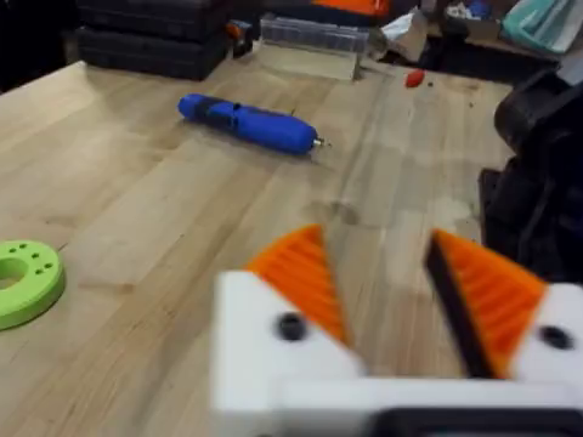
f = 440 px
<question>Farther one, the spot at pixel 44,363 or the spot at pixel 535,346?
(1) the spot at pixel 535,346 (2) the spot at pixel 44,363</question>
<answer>(2)</answer>
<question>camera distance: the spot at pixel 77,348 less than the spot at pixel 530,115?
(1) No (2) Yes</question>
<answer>(2)</answer>
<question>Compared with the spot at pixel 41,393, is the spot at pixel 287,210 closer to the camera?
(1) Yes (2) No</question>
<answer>(2)</answer>
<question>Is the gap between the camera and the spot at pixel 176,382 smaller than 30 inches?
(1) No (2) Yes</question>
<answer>(2)</answer>
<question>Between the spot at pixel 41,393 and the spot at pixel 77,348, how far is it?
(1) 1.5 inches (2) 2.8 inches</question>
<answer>(1)</answer>
